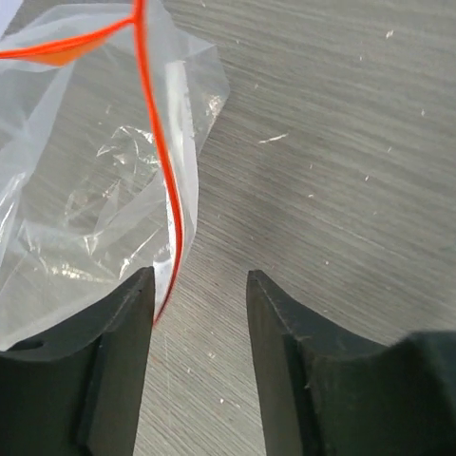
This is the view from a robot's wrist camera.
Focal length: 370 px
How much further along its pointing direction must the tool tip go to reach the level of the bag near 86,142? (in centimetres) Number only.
24.7
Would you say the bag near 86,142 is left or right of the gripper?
left
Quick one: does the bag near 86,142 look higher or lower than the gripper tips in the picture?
higher
